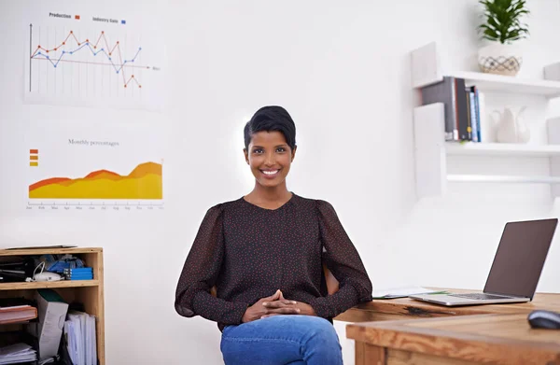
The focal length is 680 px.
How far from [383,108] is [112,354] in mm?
1722

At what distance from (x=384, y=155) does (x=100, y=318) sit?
1668 millimetres

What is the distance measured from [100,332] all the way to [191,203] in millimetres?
764

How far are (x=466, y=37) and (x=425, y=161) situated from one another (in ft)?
2.60

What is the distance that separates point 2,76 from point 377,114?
1726mm

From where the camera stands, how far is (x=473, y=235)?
11.8ft

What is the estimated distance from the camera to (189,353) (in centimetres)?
282

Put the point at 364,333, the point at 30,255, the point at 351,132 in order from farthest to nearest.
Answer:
the point at 351,132 > the point at 30,255 > the point at 364,333

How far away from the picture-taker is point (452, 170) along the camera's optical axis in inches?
141

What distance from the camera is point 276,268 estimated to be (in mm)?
2117

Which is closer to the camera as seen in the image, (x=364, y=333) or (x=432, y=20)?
(x=364, y=333)

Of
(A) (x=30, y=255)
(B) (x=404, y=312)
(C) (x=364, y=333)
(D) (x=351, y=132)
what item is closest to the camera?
(C) (x=364, y=333)

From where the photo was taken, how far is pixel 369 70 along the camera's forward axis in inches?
133

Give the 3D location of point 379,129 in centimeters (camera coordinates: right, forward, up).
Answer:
(49, 338, 26)

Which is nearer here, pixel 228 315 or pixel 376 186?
pixel 228 315

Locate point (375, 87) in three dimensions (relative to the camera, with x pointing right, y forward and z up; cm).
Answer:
(47, 338, 47)

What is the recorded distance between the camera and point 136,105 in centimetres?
281

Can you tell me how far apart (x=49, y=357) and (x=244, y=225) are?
2.63ft

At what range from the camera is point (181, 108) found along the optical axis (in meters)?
2.90

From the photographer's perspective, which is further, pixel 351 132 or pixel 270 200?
pixel 351 132

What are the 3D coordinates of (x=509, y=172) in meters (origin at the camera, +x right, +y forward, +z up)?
(1.26, 3.76, 0.06)

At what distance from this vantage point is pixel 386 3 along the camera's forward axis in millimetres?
3439

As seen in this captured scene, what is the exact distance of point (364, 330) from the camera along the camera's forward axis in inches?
46.7
